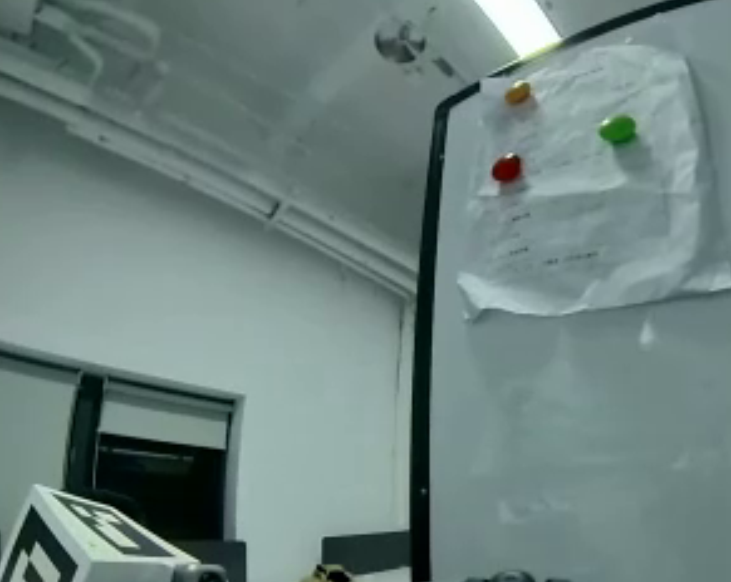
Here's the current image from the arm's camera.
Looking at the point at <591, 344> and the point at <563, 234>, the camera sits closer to the point at <591, 344>.
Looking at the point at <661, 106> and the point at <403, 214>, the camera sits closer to the point at <661, 106>.
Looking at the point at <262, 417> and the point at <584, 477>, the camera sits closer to the point at <584, 477>.
